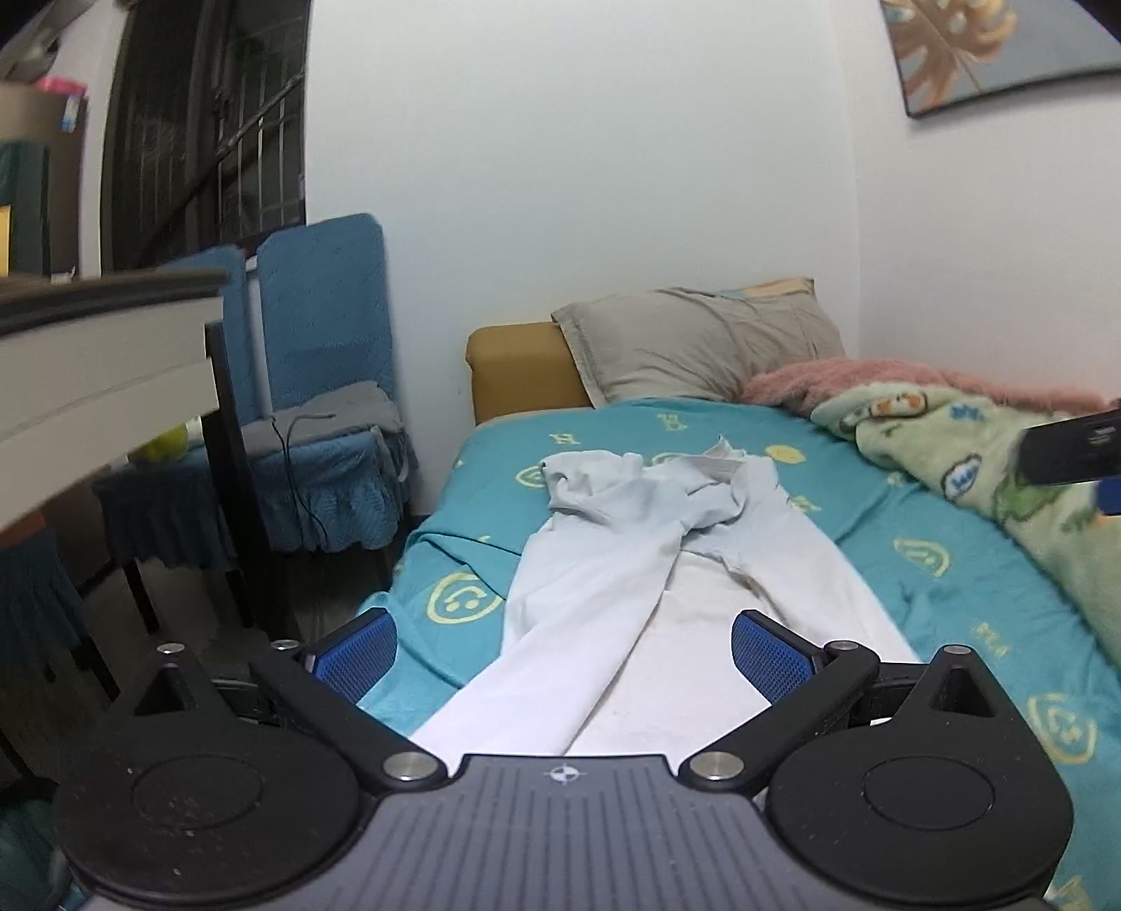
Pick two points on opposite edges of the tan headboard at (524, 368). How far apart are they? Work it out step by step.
True size ≈ 23.8 cm
Edge pixels: (471, 377), (573, 360)
Apparent size = √((573 - 471)² + (377 - 360)²) = 103 px
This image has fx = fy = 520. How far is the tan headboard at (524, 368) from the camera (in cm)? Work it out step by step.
Depth = focal length · true size / apparent size = 520 · 23.8 / 103 = 120.2 cm
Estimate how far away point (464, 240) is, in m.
1.178
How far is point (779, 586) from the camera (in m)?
0.391
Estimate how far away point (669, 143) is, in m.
1.106
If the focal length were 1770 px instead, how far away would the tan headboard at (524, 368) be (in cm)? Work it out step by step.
Depth = focal length · true size / apparent size = 1770 · 23.8 / 103 = 409.0 cm
